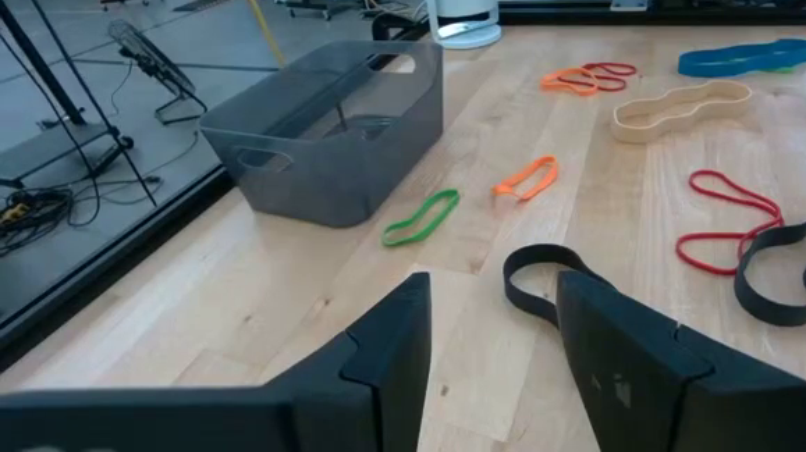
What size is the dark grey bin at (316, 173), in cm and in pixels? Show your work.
True size ≈ 19.7 cm
Edge pixels: (242, 191), (442, 75)
Apparent size = √((442 − 242)² + (191 − 75)²) = 231 px
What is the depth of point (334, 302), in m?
0.29
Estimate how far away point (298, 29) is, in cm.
399.9
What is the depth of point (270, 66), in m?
3.29
